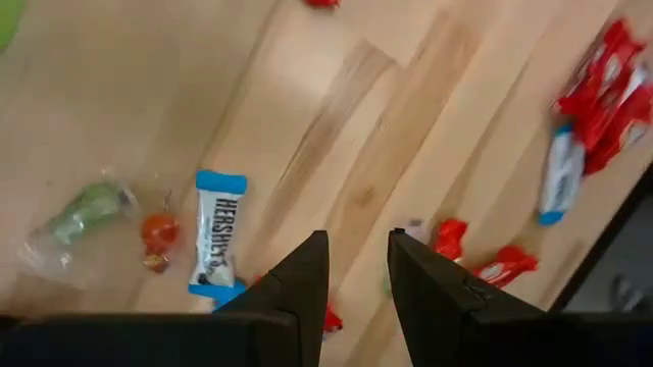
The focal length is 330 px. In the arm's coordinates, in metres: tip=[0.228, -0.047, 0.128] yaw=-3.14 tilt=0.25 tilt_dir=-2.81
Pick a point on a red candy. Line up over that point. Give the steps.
Red candy: pixel (513, 263)
Going straight down, the gripper lands at: (298, 163)
Gap right in the image ≈ 0.187 m
Gap up in the image ≈ -0.096 m
Image right, in the arm's axes = (cos(yaw), sin(yaw)) = (cos(-3.14), sin(-3.14)) = (-1.000, -0.002)
Image up, in the arm's axes = (-sin(yaw), cos(yaw)) = (0.002, -1.000)
Move = gap right · image right + gap up · image up = 0.187 · (-1.000, -0.002) + (-0.096) · (0.002, -1.000) = (-0.187, 0.096) m
Target = tip + move = (0.228, -0.047) + (-0.187, 0.096) = (0.041, 0.049) m
Length of the move = √((-0.187)² + 0.096²) = 0.210 m
Lined up to begin with (within 0.02 m)? 0.210 ≥ 0.02, so no
